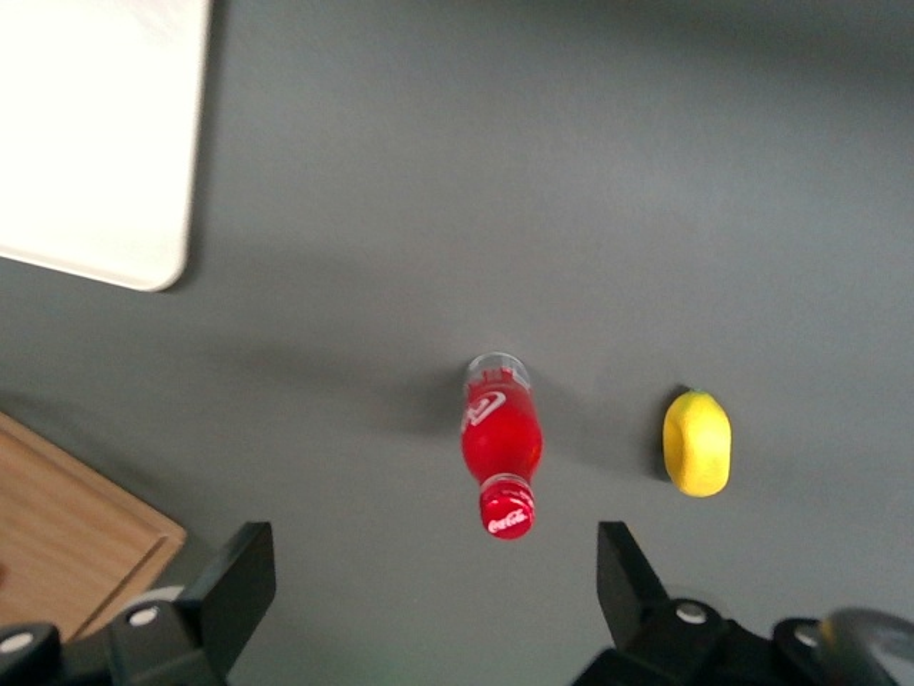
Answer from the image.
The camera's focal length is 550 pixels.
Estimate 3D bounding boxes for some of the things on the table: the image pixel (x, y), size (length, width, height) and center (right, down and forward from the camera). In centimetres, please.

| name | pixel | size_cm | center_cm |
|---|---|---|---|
| red bottle | [501, 439] | [4.3, 4.1, 18.3] | [2.7, 4.8, 35.8] |
| yellow lemon | [696, 429] | [7.6, 4.0, 5.0] | [18.6, 7.4, 43.2] |

